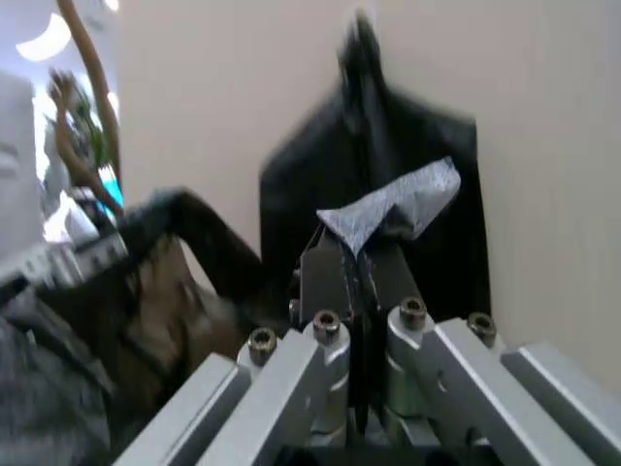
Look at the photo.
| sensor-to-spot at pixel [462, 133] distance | 40.6 cm |
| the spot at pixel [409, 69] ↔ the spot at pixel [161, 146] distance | 49.1 cm |
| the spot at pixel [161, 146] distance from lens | 65.0 cm |
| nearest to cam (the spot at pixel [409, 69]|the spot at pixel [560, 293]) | the spot at pixel [560, 293] |
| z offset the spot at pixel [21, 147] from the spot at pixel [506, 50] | 64.3 cm |
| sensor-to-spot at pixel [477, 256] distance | 40.3 cm |
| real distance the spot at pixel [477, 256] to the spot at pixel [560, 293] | 11.0 cm |
